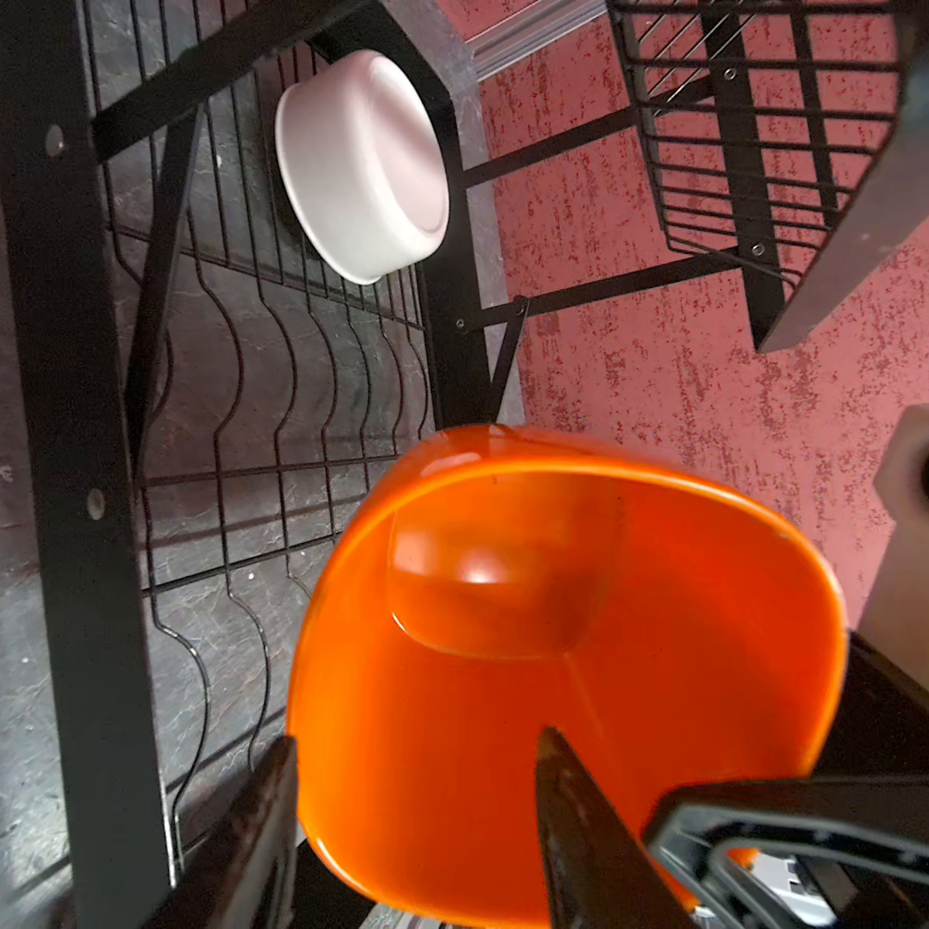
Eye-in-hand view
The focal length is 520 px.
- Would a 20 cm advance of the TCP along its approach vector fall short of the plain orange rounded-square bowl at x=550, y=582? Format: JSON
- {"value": false}
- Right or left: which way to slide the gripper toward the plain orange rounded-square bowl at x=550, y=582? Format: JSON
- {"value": "right"}
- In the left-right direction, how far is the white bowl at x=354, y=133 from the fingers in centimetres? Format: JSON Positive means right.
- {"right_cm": -2.7}
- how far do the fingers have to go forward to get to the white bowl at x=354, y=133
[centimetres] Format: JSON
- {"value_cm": 23.4}
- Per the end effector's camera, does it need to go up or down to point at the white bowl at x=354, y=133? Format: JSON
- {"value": "up"}
